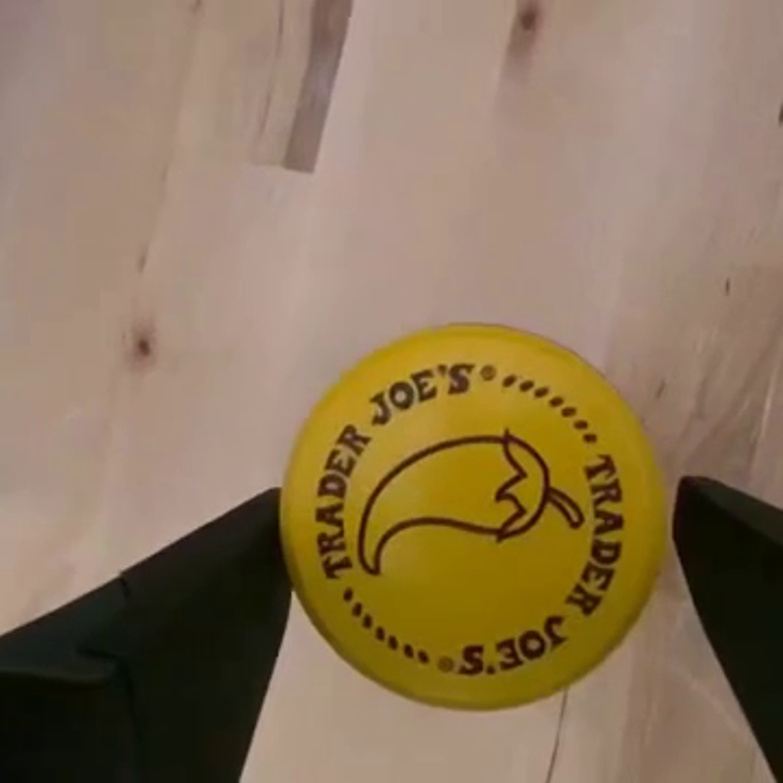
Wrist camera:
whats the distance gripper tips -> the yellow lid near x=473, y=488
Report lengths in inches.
1 inch.
